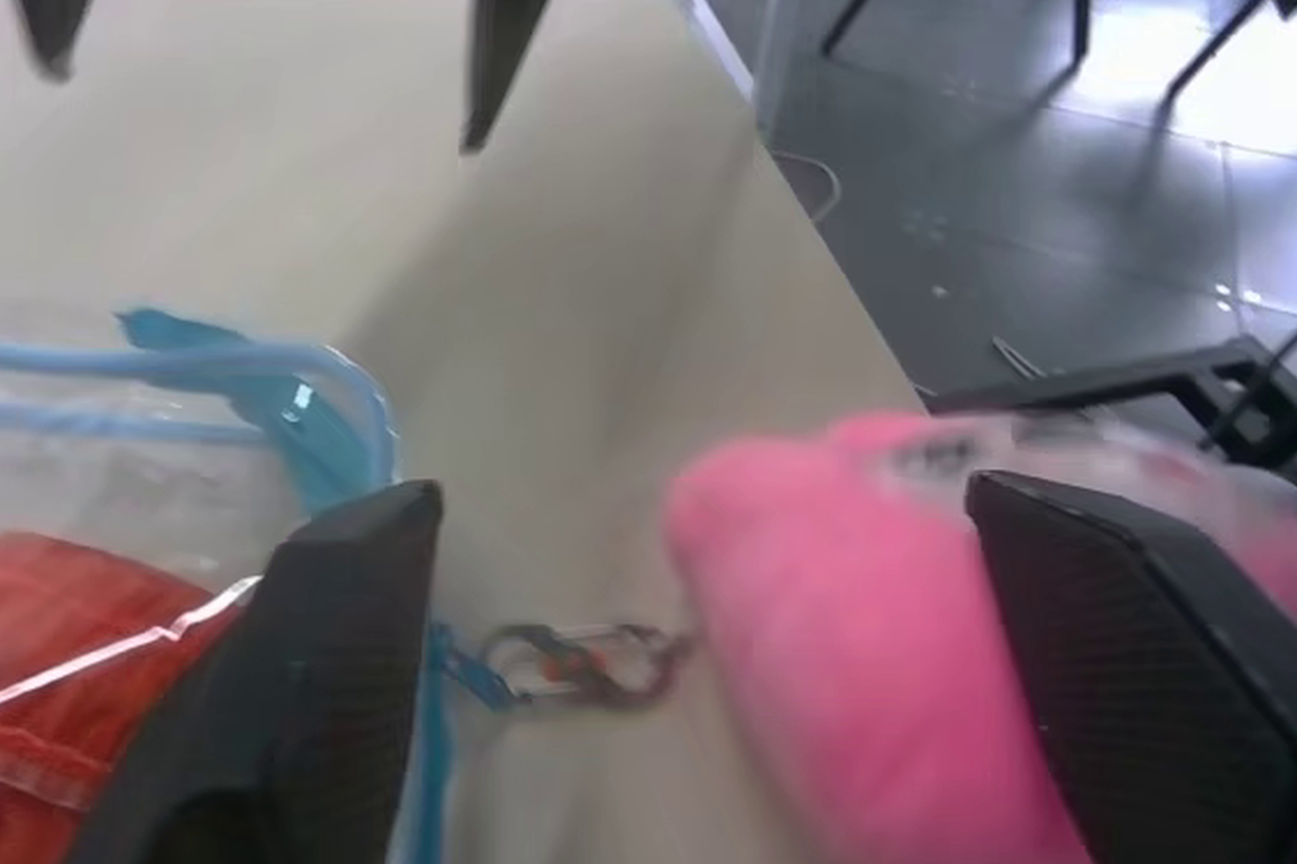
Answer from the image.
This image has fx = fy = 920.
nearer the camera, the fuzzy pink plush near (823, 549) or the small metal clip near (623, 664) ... the fuzzy pink plush
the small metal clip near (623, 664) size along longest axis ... 3.0 centimetres
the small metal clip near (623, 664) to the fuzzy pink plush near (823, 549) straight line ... 4.7 centimetres
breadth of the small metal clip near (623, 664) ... 1.1 centimetres
